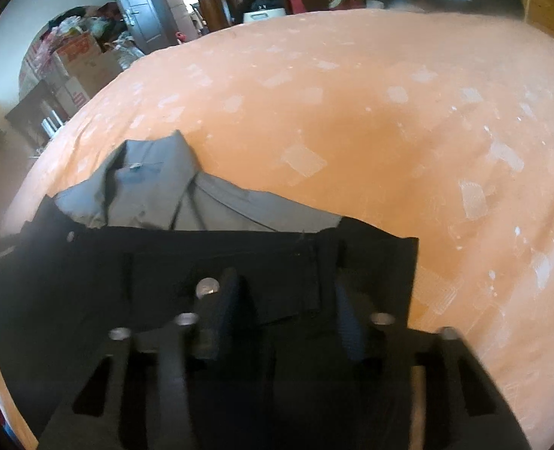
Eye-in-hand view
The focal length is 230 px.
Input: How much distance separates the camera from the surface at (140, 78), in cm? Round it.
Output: 52 centimetres
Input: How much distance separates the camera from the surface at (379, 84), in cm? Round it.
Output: 22 centimetres
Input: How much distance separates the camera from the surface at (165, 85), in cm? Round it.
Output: 39 centimetres
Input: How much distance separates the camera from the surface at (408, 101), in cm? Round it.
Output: 19 centimetres
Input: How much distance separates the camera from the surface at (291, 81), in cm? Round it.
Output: 26 centimetres
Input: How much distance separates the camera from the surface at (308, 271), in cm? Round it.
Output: 13 centimetres
